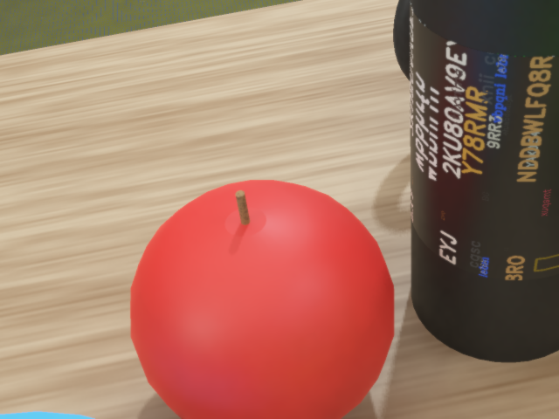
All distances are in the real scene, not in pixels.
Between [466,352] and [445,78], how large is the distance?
0.10m

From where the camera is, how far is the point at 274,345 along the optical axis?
0.20 meters

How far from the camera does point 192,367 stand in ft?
0.67

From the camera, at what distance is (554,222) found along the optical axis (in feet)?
0.70

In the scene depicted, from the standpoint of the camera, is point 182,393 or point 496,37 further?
point 182,393

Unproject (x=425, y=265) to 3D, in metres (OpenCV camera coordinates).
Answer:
(0.046, 0.018, 0.249)

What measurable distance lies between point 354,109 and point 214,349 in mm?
192

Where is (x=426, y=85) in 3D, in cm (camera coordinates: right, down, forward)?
(3.8, -3.2, 20.4)

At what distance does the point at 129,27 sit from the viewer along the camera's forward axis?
2.21m

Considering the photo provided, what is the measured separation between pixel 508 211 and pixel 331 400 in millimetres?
69

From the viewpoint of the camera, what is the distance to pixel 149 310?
0.21 meters

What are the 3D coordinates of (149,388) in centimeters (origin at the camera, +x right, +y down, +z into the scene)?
(-4.3, 6.0, 26.4)

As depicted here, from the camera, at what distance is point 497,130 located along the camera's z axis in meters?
0.20

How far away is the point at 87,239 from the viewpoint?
1.054ft

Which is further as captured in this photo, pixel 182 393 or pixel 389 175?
pixel 389 175

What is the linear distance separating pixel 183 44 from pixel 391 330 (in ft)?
0.82

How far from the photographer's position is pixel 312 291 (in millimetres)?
201

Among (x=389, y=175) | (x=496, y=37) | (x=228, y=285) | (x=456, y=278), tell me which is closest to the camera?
(x=496, y=37)

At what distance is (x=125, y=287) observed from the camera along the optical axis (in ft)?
0.98

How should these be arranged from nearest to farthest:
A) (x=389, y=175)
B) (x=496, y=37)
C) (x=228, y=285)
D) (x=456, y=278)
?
(x=496, y=37) → (x=228, y=285) → (x=456, y=278) → (x=389, y=175)

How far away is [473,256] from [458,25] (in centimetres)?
7.3

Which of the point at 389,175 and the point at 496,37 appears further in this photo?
the point at 389,175

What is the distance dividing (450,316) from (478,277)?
0.080ft
